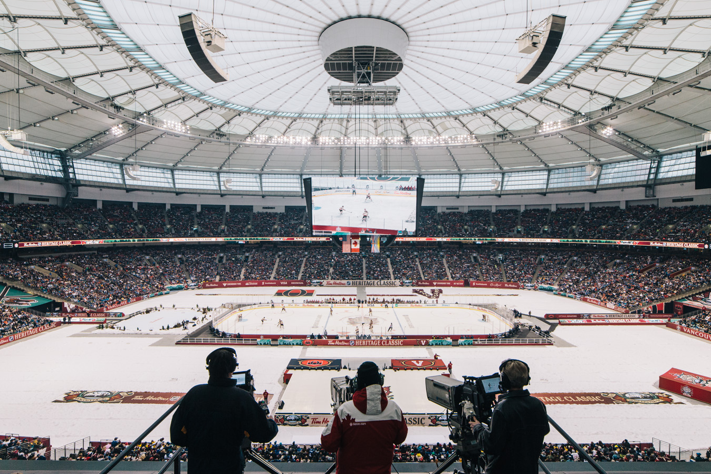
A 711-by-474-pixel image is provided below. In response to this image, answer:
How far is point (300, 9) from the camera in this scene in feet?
64.0

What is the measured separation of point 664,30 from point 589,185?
122 ft

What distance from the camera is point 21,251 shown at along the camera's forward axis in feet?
145

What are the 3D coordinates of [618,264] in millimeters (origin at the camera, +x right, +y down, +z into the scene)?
(35460, 3694, 49622)

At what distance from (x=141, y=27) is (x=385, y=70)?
15138 mm

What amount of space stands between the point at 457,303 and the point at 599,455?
30681 millimetres

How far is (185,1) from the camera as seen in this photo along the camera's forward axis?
1828cm

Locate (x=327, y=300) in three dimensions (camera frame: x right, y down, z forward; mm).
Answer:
(-3394, 7639, 45400)

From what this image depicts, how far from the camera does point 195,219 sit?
2487 inches

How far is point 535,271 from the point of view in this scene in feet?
186

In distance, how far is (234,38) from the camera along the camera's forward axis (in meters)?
21.6

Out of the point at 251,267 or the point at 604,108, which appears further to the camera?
the point at 251,267

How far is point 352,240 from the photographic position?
38.7m

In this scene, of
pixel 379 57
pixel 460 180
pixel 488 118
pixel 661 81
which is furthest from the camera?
pixel 460 180

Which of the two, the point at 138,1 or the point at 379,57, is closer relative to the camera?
the point at 138,1

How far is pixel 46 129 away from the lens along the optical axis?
128 ft

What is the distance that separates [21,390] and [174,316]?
16.2 metres

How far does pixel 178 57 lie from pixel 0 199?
3775cm

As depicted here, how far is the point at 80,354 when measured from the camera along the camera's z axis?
2713 centimetres

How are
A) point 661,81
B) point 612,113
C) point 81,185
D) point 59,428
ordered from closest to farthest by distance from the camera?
point 59,428 < point 661,81 < point 612,113 < point 81,185

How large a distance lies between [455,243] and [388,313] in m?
31.2

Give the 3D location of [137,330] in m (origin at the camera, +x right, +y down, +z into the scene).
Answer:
(-18.87, 8.06, 32.62)

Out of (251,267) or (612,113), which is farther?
(251,267)
